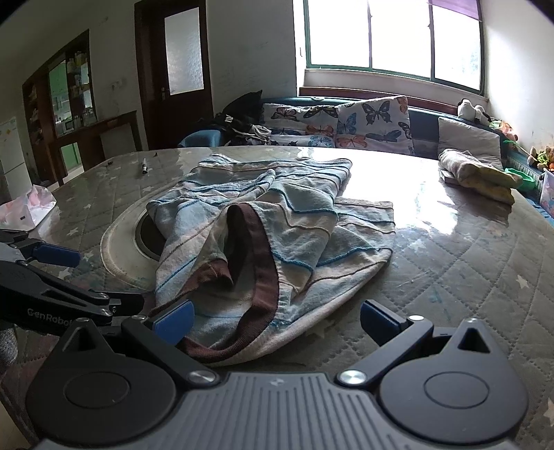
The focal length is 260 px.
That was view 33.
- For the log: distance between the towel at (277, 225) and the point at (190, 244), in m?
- 0.09 m.
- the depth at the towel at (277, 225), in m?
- 0.24 m.
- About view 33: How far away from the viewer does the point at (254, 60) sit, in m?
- 1.79 m.
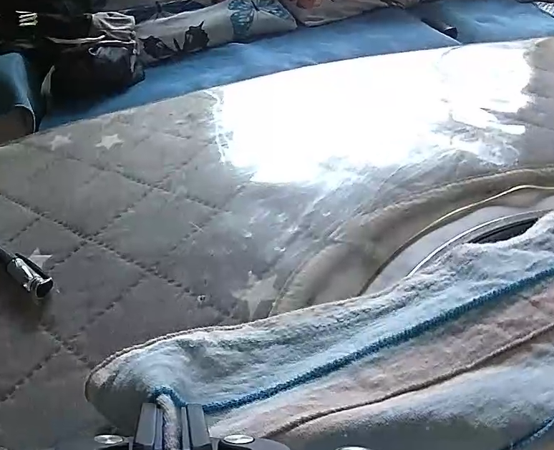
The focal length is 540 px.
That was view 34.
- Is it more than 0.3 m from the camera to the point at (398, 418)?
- No.
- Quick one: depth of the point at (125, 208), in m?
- 0.31 m.
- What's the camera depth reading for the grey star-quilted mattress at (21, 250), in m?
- 0.29 m.
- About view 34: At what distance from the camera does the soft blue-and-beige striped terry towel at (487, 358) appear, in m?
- 0.17 m.
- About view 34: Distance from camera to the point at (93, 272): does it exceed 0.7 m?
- No.
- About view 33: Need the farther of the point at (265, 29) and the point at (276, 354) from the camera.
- The point at (265, 29).
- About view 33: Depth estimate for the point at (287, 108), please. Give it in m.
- 1.79 m.
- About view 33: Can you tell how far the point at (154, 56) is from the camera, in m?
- 2.03 m.
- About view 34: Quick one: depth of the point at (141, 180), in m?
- 0.33 m.
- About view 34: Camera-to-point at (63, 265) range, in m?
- 0.27 m.
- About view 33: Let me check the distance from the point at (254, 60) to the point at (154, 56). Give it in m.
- 1.28 m.
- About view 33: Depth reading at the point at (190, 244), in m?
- 0.25 m.
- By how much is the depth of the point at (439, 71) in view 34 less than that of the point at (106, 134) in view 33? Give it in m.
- 2.03 m.
